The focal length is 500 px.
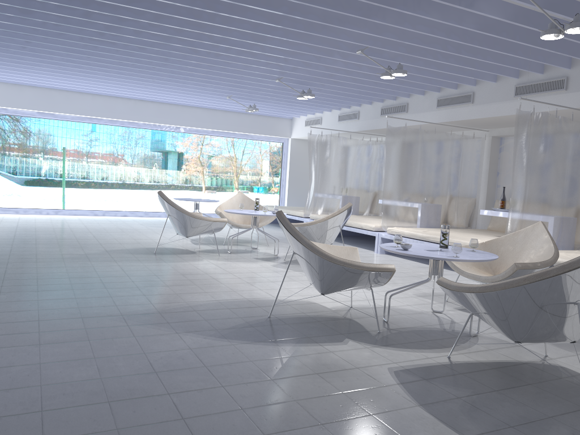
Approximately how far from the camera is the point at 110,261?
17.5 ft

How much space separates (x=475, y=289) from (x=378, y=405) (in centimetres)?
78

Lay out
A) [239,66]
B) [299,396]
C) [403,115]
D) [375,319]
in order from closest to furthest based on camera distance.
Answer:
[299,396] < [375,319] < [239,66] < [403,115]

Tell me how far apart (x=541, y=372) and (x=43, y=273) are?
402 cm

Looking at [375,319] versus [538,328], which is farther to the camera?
[375,319]

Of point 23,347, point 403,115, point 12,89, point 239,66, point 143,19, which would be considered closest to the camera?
point 23,347

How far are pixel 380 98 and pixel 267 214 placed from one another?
11.4 ft

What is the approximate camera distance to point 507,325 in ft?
8.34

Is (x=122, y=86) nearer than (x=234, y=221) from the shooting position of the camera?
No

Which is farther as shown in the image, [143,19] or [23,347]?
[143,19]

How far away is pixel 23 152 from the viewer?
11.1 metres

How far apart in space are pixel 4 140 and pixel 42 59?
4428mm

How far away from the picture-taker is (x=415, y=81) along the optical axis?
6.99 meters

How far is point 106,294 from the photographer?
153 inches

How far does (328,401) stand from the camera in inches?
87.9

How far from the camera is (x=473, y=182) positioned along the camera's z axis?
804 centimetres

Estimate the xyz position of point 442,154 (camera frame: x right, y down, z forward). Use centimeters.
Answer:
(233, -97, 768)

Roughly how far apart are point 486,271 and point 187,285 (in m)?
2.62

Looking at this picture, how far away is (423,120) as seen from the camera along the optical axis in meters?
7.96

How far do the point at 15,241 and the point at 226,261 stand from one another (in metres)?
2.80

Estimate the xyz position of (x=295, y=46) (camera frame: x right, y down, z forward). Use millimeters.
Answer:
(61, -1953, 5727)

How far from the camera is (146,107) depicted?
10.5 m

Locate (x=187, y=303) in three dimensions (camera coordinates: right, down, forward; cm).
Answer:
(-77, 65, 379)
